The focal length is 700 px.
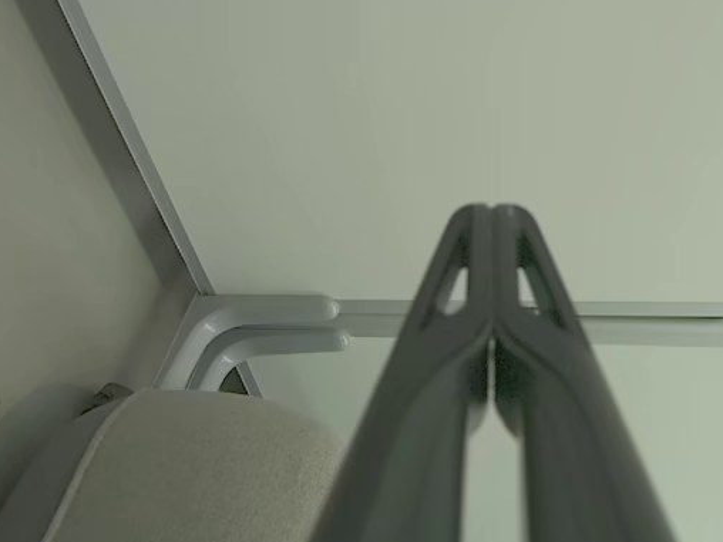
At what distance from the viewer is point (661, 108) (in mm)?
632

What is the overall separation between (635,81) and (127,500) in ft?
1.983

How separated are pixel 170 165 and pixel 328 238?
18.8cm

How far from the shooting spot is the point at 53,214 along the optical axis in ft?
2.618

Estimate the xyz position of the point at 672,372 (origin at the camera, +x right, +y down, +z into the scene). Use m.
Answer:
(0.392, 0.129, 0.831)

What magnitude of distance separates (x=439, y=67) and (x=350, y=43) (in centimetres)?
8.6

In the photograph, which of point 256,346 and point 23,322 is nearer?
point 23,322

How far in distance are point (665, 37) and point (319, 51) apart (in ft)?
1.063

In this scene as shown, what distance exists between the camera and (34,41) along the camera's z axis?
0.771m

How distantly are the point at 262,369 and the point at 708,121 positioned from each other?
647mm

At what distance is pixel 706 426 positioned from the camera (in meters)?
0.882

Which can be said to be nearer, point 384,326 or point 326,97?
point 326,97

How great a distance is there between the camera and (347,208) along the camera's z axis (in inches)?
30.86

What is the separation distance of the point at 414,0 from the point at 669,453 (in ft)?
2.311

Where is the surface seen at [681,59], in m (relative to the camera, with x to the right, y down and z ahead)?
(0.295, -0.197, 0.596)

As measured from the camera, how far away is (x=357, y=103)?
2.284ft

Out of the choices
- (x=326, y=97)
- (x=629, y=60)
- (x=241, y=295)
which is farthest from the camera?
(x=241, y=295)

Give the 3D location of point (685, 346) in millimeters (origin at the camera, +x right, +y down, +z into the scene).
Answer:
(394, 93, 799)

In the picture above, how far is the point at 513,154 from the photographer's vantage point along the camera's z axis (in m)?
0.697

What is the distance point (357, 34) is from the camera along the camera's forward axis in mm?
648

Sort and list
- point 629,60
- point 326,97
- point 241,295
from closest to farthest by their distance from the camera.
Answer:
point 629,60 → point 326,97 → point 241,295

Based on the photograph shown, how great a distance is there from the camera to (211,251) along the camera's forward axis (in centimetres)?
85.9
